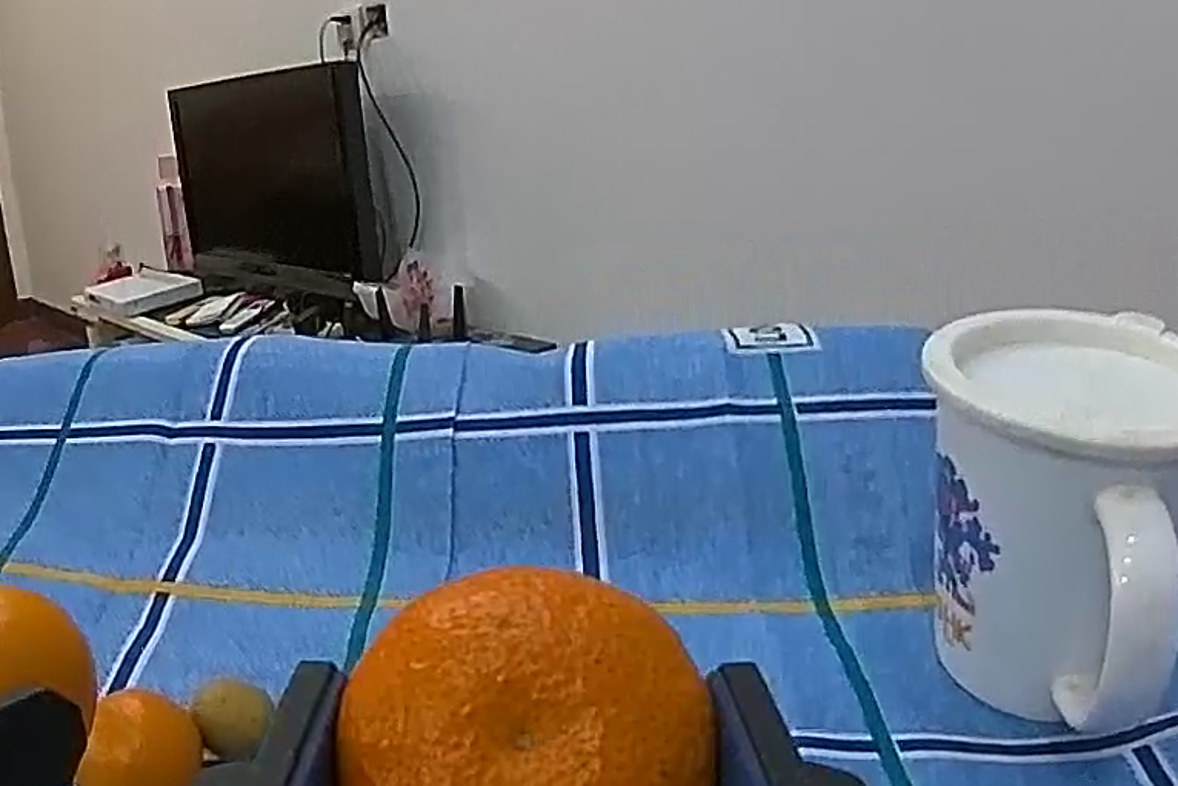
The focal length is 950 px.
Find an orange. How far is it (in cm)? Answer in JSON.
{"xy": [529, 719], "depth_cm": 9.9}
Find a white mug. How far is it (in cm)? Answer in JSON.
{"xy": [1086, 434], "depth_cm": 19.4}
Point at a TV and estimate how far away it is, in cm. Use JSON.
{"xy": [274, 157], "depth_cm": 191.4}
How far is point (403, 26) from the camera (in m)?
1.712
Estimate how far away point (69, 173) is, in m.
3.212
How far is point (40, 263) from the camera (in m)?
3.812
